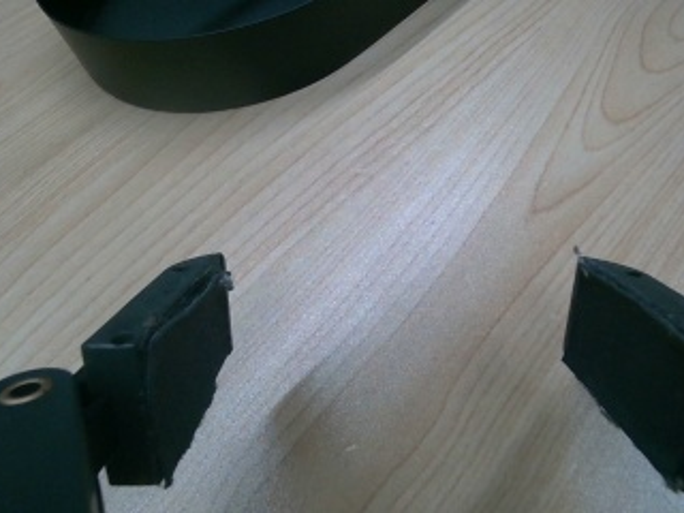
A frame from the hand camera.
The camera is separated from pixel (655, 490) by 0.10 meters.
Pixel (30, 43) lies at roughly 0.23 meters from the camera.
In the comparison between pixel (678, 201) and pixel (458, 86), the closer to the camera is pixel (678, 201).
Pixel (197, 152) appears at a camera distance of 0.17 meters.
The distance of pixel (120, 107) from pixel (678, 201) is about 0.20 meters.
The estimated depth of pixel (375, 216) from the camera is 0.14 meters.
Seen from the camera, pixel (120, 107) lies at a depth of 0.19 meters.
